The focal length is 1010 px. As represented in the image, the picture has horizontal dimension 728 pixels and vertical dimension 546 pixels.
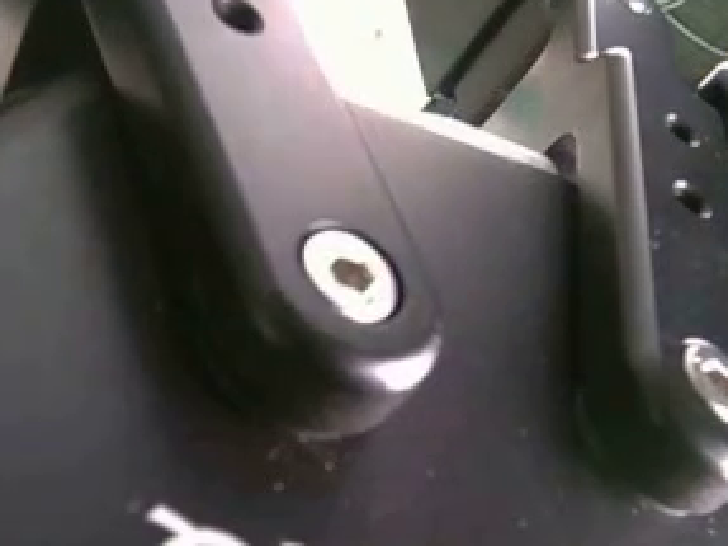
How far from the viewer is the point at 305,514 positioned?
72 millimetres

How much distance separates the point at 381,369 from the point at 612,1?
0.081 meters

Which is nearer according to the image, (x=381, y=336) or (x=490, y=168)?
(x=381, y=336)

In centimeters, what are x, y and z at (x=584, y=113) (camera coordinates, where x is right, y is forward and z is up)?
(2.6, 12.2, 1.8)

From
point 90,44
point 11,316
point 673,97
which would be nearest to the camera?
point 11,316

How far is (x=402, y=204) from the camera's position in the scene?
0.320ft

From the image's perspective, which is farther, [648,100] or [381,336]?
[648,100]

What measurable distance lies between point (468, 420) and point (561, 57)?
2.56 inches

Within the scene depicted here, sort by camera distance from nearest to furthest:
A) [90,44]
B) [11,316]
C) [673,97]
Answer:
1. [11,316]
2. [90,44]
3. [673,97]

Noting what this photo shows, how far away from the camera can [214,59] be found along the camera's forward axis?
3.35 inches

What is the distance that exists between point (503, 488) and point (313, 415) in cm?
2.0

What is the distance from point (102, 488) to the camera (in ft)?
0.216

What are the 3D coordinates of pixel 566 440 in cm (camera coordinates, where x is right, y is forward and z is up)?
(1.8, 9.0, -1.5)

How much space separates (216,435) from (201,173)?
0.020 meters

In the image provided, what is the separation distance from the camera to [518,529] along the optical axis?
0.081m

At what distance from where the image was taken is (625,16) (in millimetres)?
134

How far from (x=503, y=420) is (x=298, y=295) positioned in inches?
0.99

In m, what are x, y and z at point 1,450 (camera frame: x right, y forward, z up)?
(-0.024, 0.064, -0.012)

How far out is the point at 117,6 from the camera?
0.289ft

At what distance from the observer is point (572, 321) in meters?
0.100

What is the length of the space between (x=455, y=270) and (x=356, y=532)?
31 mm

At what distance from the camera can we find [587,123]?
0.394ft
